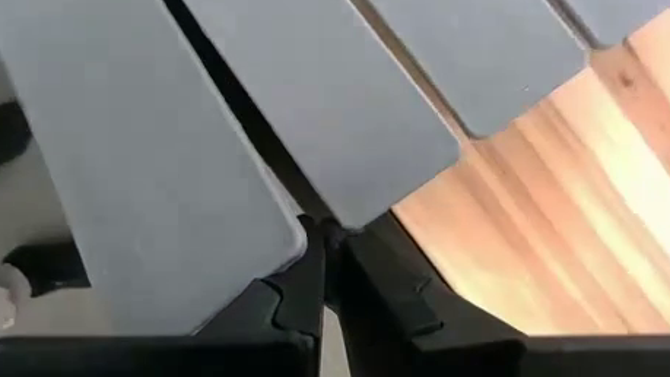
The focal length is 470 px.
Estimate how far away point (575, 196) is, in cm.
13.3
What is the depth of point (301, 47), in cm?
10.8
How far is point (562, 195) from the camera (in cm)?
13.4
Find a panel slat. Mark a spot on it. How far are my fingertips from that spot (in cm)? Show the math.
Where the fingertips would meet: at (336, 242), depth ~ 10.9 cm
Panel slat: at (186, 228), depth ~ 10.7 cm
Forward = object depth - fingertip depth = 10.7 - 10.9 = -0.2 cm
Right of the fingertips ~ -3.4 cm
Down from the fingertips ~ -0.3 cm
Total distance = sqrt(forward**2 + right**2 + down**2) = sqrt((-0.2)**2 + (-3.4)**2 + (-0.3)**2) = 3.4 cm
